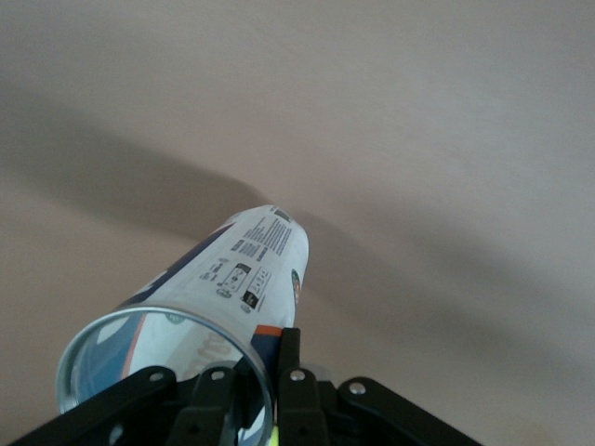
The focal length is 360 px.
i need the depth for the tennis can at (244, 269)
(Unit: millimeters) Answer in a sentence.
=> The camera sees the tennis can at (244, 269) at a depth of 166mm.
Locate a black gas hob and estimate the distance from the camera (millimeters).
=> I can't tell, because I don't see any black gas hob.
